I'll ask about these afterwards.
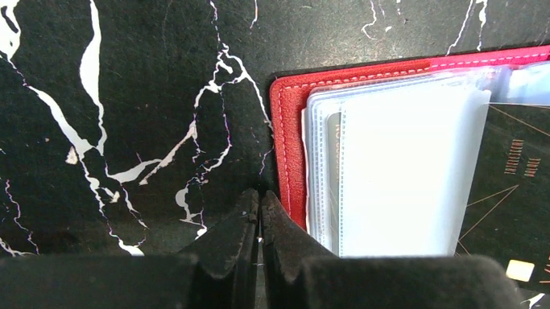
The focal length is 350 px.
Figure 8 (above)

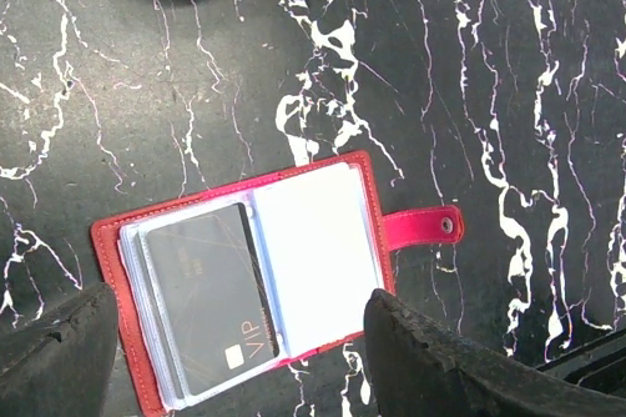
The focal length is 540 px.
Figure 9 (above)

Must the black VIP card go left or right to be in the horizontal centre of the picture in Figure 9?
right
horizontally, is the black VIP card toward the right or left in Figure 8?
right
